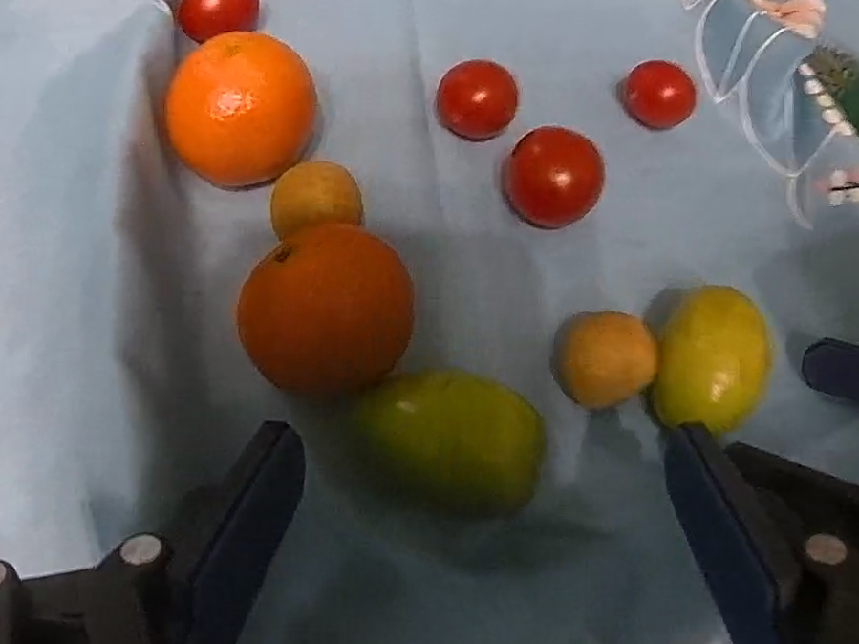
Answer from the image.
Suppose the small yellow fruit at [606, 359] is rotated so it points at the small orange fruit at [240, 104]. Does it then point left or right in the camera's view? Left.
Would it be false to say the small yellow fruit at [606, 359] is to the left of the small orange fruit at [240, 104] from the camera's view? Yes.
If the image is read out row by row starting from the top, is the small orange fruit at [240, 104] reached before the small yellow fruit at [606, 359]? Yes.
